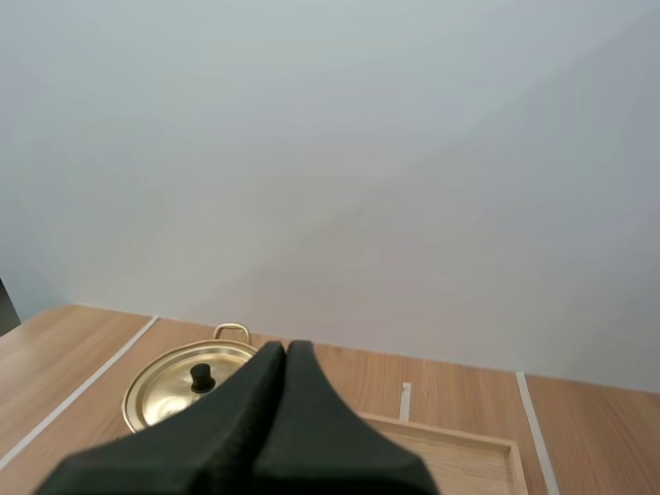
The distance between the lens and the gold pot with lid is 0.477 metres.
